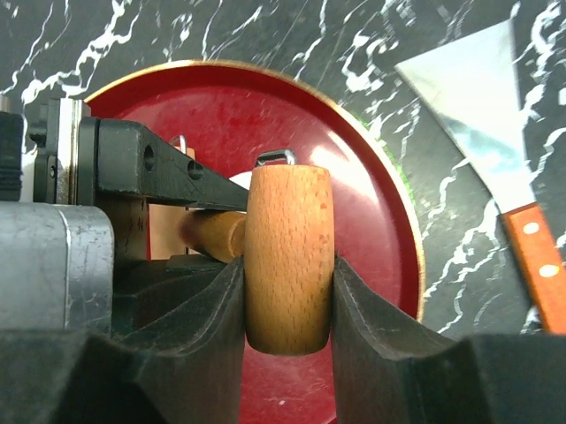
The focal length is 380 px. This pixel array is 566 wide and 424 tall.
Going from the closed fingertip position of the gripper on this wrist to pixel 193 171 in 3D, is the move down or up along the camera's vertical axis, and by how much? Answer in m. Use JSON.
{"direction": "up", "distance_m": 0.035}

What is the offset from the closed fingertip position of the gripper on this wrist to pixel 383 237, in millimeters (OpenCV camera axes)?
(76, -1, 125)

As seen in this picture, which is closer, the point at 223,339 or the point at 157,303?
the point at 223,339

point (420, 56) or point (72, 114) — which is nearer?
point (72, 114)

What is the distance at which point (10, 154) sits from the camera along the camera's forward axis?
0.219 ft

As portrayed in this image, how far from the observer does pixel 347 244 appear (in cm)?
27.8

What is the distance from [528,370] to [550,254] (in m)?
0.269

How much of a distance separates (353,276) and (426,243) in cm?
17.3

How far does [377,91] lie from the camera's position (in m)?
0.275

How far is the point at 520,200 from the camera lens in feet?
0.849

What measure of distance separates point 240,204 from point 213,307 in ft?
0.300

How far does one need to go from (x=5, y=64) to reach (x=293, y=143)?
0.785 feet

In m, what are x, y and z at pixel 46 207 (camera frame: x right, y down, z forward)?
(-0.041, -0.001, 0.067)

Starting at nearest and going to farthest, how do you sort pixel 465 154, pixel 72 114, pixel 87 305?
pixel 87 305, pixel 72 114, pixel 465 154

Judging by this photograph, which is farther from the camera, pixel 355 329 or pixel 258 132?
pixel 258 132

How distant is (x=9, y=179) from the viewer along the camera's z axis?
0.218ft

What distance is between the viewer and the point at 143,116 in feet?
0.956

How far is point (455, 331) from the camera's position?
27.0cm

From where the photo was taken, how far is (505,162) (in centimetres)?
26.2

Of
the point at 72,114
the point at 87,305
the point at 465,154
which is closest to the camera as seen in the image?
the point at 87,305

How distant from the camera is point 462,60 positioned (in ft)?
0.872

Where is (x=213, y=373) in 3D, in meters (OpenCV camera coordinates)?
(-0.014, 0.033, 0.078)

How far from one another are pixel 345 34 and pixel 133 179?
8.61 inches

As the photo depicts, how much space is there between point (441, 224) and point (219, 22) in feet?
0.725

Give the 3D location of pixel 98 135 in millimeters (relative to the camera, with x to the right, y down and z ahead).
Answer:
(-55, -23, 116)

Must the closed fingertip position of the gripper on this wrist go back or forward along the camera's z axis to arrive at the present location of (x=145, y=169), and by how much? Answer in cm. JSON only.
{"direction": "back", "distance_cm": 2.8}

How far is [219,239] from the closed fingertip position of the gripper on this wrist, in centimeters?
2.8
